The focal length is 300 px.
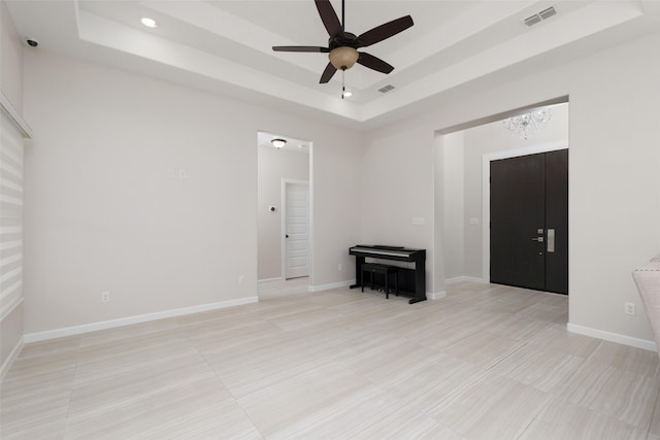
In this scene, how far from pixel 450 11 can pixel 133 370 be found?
466 centimetres

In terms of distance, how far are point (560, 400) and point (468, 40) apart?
3533 mm

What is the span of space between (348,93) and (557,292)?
187 inches

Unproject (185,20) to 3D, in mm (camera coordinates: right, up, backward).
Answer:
(-1488, 2054, -3051)

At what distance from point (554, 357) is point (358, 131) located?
469 cm

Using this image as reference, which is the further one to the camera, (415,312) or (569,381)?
(415,312)

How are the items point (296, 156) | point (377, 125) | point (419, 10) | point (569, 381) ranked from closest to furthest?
1. point (569, 381)
2. point (419, 10)
3. point (377, 125)
4. point (296, 156)

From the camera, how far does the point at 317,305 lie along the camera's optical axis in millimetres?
4363

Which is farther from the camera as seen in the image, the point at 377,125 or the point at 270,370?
the point at 377,125

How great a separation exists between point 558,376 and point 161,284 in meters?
4.17

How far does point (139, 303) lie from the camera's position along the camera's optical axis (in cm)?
359

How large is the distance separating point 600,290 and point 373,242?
10.9 feet

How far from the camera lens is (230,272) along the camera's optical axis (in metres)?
4.29

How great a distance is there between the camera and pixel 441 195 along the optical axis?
16.0 ft

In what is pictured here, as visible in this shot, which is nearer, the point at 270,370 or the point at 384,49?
the point at 270,370

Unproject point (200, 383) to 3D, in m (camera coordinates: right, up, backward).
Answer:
(-0.97, -1.22, -2.22)

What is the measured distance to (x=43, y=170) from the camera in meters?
3.09

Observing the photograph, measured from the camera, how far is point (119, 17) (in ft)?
9.86

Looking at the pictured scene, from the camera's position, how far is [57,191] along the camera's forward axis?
3146mm

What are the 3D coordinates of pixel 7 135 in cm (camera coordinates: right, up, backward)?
(-265, 69, -244)

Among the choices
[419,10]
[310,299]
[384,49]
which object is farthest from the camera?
[310,299]

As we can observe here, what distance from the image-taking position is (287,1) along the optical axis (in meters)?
3.08

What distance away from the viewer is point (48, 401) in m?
2.02
